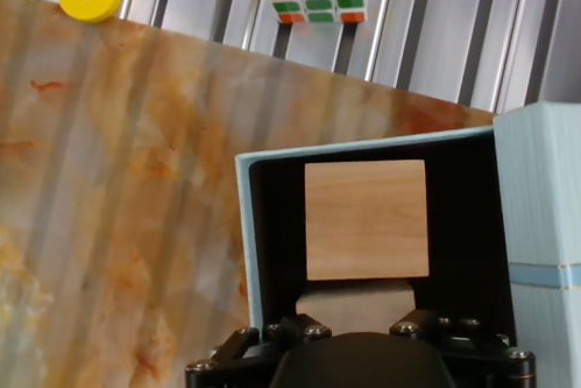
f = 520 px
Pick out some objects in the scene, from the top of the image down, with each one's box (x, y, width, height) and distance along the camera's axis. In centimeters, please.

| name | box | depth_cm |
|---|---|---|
| light blue box | [235, 127, 259, 200] | 25.7 |
| wooden block | [305, 160, 123, 121] | 26.0 |

